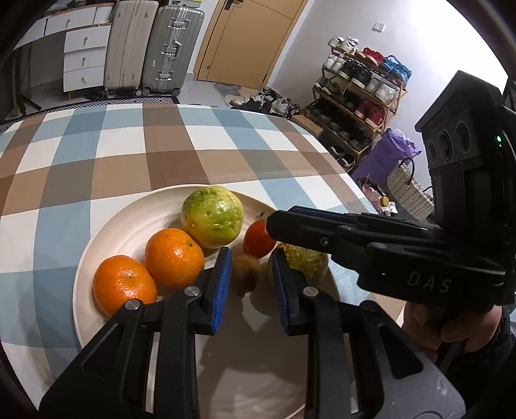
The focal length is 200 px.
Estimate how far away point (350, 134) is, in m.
1.411
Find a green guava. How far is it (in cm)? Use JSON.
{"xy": [212, 213], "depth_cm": 13.0}
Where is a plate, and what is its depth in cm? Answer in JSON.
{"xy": [251, 368], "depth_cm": 10.4}
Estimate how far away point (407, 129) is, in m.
1.141
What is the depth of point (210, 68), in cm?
181.2
